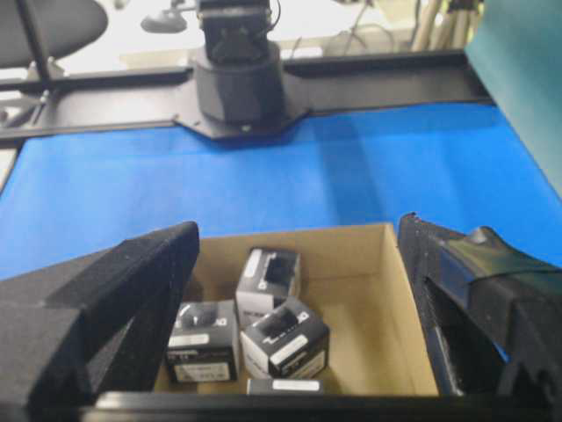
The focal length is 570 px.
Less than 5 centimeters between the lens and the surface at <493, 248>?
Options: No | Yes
No
